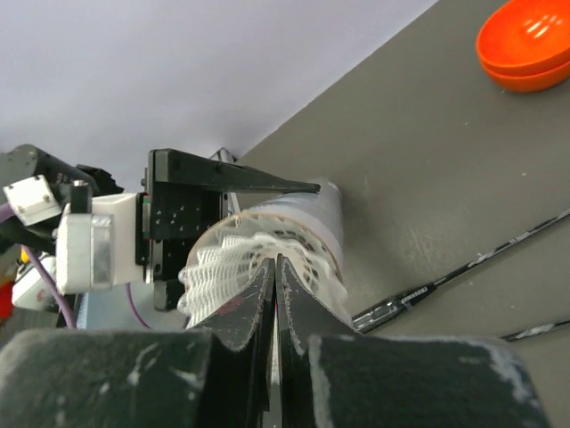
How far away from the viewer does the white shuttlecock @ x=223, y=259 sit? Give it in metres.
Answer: Somewhere near 0.156 m.
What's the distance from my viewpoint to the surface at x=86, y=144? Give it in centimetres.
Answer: 66.6 cm.
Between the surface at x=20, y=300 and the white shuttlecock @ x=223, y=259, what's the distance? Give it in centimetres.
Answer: Approximately 243.4 cm.
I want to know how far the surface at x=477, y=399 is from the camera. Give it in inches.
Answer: It's roughly 1.2 in from the lens.
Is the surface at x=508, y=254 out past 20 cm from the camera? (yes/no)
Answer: yes
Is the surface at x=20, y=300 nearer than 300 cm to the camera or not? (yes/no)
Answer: yes
